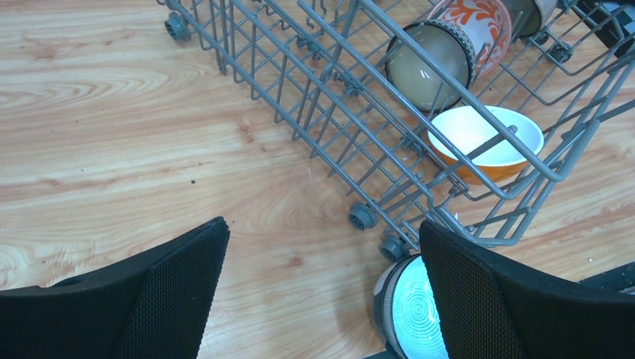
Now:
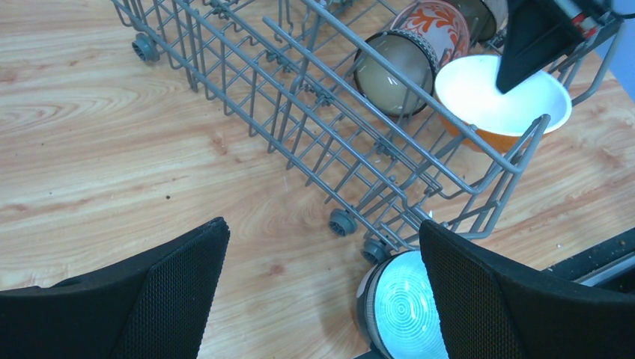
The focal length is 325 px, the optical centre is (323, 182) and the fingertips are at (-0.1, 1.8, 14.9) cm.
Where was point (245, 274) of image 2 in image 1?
[264, 263]
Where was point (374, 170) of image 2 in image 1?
[400, 166]
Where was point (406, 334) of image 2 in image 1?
[422, 335]
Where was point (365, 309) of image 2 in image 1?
[381, 307]
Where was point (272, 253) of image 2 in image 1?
[292, 245]
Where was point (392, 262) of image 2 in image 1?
[412, 262]
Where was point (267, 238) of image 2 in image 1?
[288, 230]
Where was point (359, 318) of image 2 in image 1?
[375, 317]
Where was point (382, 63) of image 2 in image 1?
[418, 52]
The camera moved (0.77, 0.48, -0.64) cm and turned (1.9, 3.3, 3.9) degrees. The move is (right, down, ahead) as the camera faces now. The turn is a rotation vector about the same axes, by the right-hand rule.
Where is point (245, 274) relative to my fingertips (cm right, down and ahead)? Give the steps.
Match in image 1: (264, 263)
Lens distortion: small
Without the rotation = (264, 263) rotated by (-1.9, -3.3, -3.9) degrees = (250, 280)
Shift in y = 280 - 274 = 6 px, too small to triangulate
Depth by eye ≈ 35.2 cm
Right of the camera = (x - centre x) * depth / focal length = (245 - 323) * 35.2 / 325 = -8.4 cm
Down from the camera = (y - centre y) * depth / focal length = (274 - 182) * 35.2 / 325 = 10.0 cm
Offset = (right, down, depth) - fingertips = (-8.4, 10.0, 35.2) - (-0.1, 1.8, 14.9) = (-8.3, 8.2, 20.3) cm
If I closed now, would that point be between the fingertips? no
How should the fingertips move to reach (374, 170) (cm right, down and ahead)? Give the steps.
Match in image 1: (400, 166)
Lens distortion: small
Without the rotation = (400, 166) rotated by (-1.9, -3.3, -3.9) degrees = (380, 172)
Shift in x = 380 - 374 = 6 px, too small to triangulate
Depth by eye ≈ 31.0 cm
Right of the camera = (x - centre x) * depth / focal length = (374 - 323) * 31.0 / 325 = 4.9 cm
Down from the camera = (y - centre y) * depth / focal length = (170 - 182) * 31.0 / 325 = -1.1 cm
Offset = (right, down, depth) - fingertips = (4.9, -1.1, 31.0) - (-0.1, 1.8, 14.9) = (5.0, -2.9, 16.1) cm
If I closed now, would that point be between the fingertips? no
